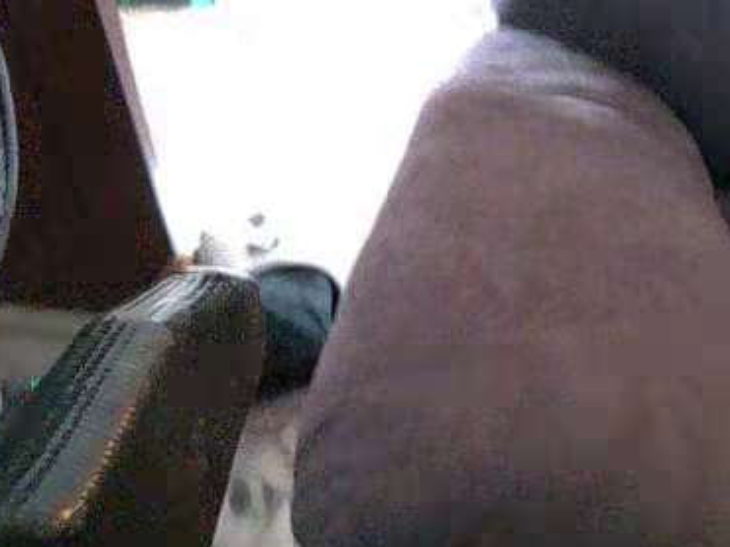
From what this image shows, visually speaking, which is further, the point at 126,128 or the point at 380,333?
the point at 126,128

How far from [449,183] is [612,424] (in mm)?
218

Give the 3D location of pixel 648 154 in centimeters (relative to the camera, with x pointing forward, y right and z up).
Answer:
(60.7, 22.4, 9.4)

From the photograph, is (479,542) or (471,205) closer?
(479,542)

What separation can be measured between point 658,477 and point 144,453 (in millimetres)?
328

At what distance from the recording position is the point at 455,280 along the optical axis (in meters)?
0.437

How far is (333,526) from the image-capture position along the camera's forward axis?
36.7 cm

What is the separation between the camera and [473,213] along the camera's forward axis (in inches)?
19.19

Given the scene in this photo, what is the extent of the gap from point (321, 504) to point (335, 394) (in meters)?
0.056

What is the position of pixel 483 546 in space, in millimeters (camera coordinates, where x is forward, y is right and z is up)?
(345, 52, -119)

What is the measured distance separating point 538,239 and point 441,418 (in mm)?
143

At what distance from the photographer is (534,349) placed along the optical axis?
39.4cm

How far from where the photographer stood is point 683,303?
446 millimetres

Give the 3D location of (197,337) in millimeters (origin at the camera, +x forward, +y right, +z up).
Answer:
(82, -16, -6)

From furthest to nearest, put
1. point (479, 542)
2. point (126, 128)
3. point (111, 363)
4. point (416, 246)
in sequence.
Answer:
1. point (126, 128)
2. point (416, 246)
3. point (479, 542)
4. point (111, 363)

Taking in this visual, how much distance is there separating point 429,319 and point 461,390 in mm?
51

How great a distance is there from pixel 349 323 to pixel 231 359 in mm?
354

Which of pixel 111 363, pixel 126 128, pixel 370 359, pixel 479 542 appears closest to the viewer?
pixel 111 363

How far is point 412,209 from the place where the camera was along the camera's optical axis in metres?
0.516

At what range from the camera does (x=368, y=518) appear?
0.359 m

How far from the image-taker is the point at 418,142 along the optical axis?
628 millimetres

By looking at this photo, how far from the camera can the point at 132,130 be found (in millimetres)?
1128

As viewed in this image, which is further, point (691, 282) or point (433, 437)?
point (691, 282)
